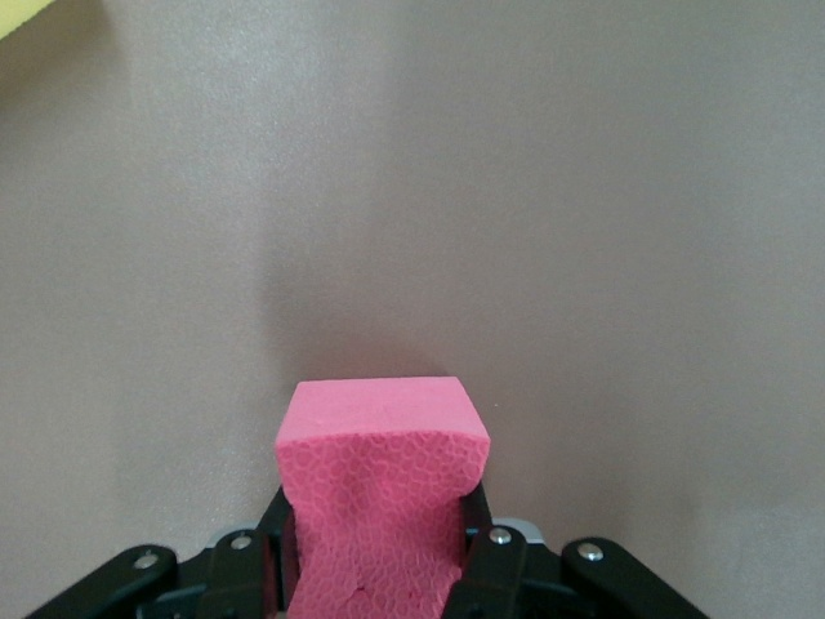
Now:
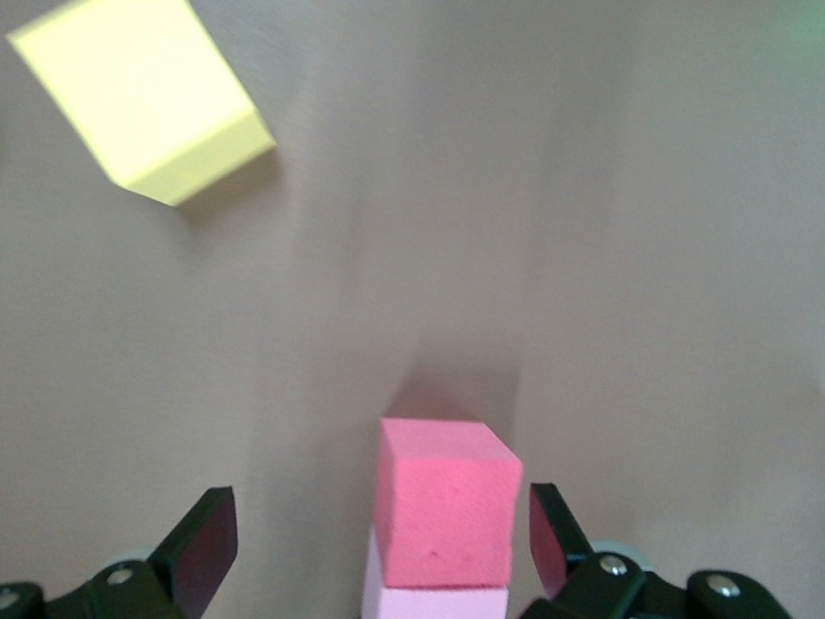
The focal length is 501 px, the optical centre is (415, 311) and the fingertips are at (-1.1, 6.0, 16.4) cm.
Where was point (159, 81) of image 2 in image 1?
out of view
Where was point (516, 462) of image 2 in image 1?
[480, 430]
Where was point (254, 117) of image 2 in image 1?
out of view
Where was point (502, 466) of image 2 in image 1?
[460, 436]
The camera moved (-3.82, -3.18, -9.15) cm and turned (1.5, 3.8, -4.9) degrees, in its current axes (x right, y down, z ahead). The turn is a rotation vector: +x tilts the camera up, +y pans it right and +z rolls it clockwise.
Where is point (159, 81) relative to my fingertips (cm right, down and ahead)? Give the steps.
In image 1: out of view, so can't triangulate
Depth ≈ 18.4 cm
Right of the camera ≈ -9.5 cm
Down from the camera ≈ -8.6 cm
Offset = (right, down, depth) - fingertips = (-9.5, -8.6, 18.4) - (-1.1, 6.0, 16.4) = (-8.4, -14.6, 2.0) cm
Between the fingers? no
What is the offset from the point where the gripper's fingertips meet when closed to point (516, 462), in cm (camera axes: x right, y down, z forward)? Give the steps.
In image 1: (480, 430)
Lens distortion: small
Without the rotation = (480, 430) rotated by (-1.5, -3.8, 4.9) degrees = (436, 447)
Parallax in x = 436 - 516 = -80 px
Pixels from centre = 436 - 415 = 21 px
Depth = (focal length × move right - pixels from centre × move ahead) / parallax = (501 × (-3.82) - 21 × (-9.15)) / (-80) = (-1913.82 - (-192.15)) / (-80) = -1721.67 / (-80) = 21.5 cm
Right of the camera = (x - centre x) × depth / focal length = (516 - 415) × 21.5 / 501 = 4.3 cm
Down from the camera = (y - centre y) × depth / focal length = (462 - 311) × 21.5 / 501 = 6.5 cm
Offset = (right, down, depth) - fingertips = (4.3, 6.5, 21.5) - (-1.1, 6.0, 16.4) = (5.4, 0.5, 5.1) cm
Between the fingers? no
